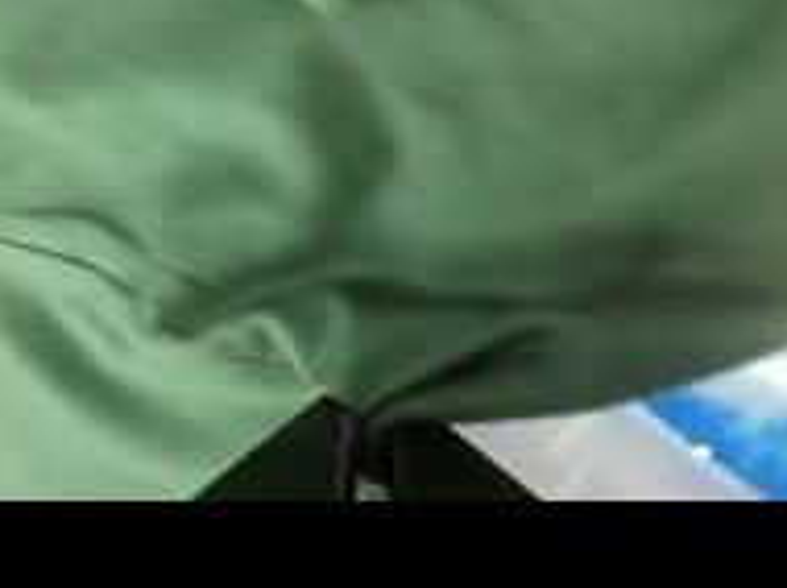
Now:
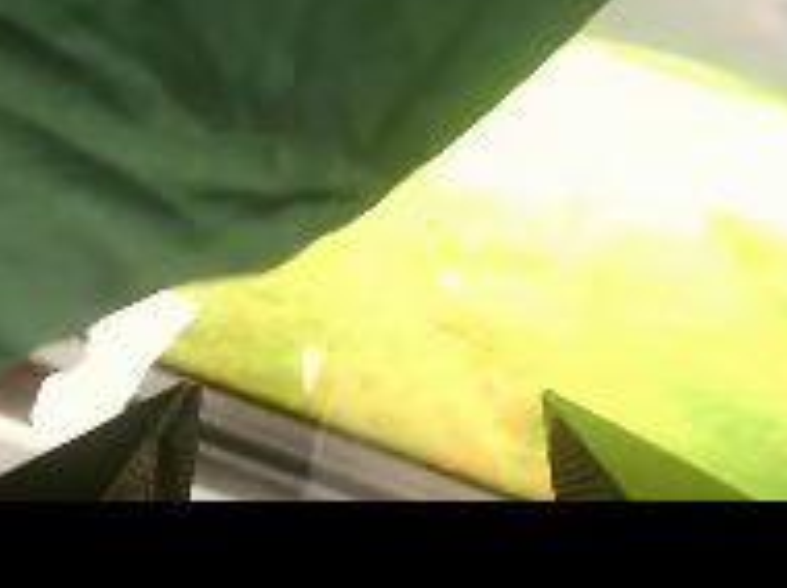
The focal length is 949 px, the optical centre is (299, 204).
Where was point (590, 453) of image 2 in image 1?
on the gripper
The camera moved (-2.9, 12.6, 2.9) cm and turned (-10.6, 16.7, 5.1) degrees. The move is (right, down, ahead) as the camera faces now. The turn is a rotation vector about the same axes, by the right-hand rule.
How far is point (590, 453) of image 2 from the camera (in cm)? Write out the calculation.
Same point in image 1: it moves with the camera, so can't triangulate
Depth ≈ 15.9 cm
